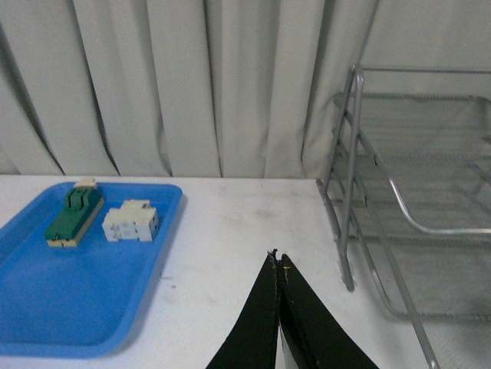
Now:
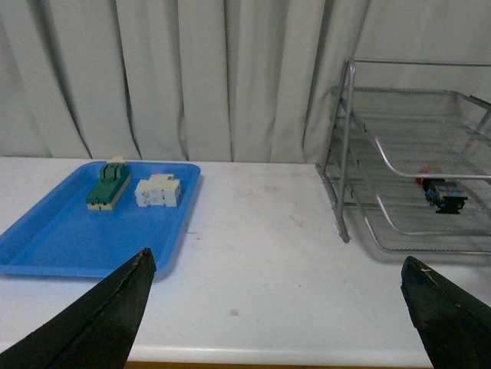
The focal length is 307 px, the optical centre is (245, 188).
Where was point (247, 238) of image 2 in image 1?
[232, 285]
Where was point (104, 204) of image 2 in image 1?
[67, 240]
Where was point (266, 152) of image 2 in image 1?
[260, 167]
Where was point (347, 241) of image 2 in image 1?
[351, 289]
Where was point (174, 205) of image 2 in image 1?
[149, 240]
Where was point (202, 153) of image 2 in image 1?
[186, 168]
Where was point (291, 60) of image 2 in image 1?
[286, 63]
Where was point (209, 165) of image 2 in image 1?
[195, 183]
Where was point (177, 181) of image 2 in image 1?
[153, 210]
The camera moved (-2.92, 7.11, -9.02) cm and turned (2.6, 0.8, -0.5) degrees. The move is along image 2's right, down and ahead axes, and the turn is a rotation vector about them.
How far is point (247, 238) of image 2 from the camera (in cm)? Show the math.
Same point in image 1: (232, 285)
Lens distortion: small
Corrected for the turn = (232, 285) rotated by (-2.6, -0.8, 0.5) degrees = (227, 300)
Parallax in y = 300 - 238 = 62 px
Pixels from centre = 300 - 188 = 112 px
Depth = (focal length · move down - pixels from centre · move ahead) / parallax = (307 · 7.11 - 112 · (-9.02)) / 62 = (2182.77 - (-1010.24)) / 62 = 3193.01 / 62 = 51.5 cm
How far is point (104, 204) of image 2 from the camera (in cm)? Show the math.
Same point in image 1: (67, 240)
Lens distortion: small
Corrected for the turn = (67, 240) rotated by (-2.6, -0.8, 0.5) degrees = (59, 253)
Parallax in y = 253 - 204 = 49 px
Pixels from centre = 253 - 188 = 65 px
Depth = (focal length · move down - pixels from centre · move ahead) / parallax = (307 · 7.11 - 65 · (-9.02)) / 49 = (2182.77 - (-586.3)) / 49 = 2769.07 / 49 = 56.5 cm
